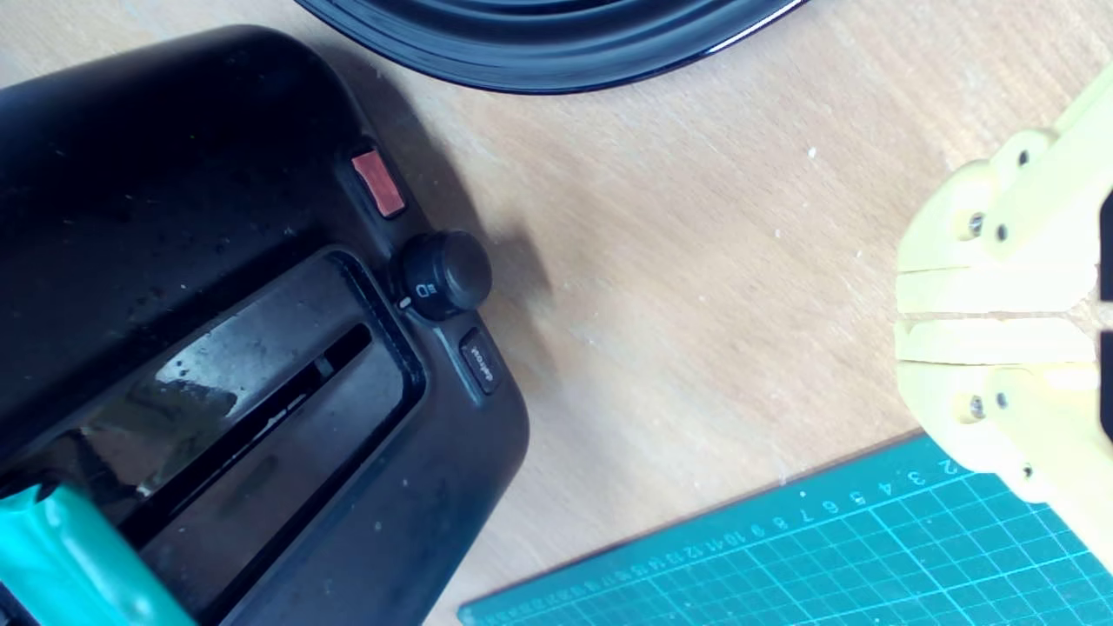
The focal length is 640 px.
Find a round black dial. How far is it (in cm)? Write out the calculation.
Location: (445, 274)
Endpoints: (405, 284), (489, 263)
Span in pixels = √((489 - 405)² + (284 - 263)²) = 87 px
True span ≈ 3.7 cm
Distance = focal length · true span / span in pixels = 640 · 3.7 / 87 = 27.2 cm
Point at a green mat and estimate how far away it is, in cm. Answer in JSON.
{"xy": [783, 556], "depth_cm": 34.3}
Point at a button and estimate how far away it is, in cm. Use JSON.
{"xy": [478, 359], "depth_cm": 29.0}
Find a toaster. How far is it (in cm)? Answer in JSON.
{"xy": [175, 173], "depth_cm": 19.8}
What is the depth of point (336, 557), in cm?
21.5
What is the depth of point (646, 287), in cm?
29.8
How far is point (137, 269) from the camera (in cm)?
18.2
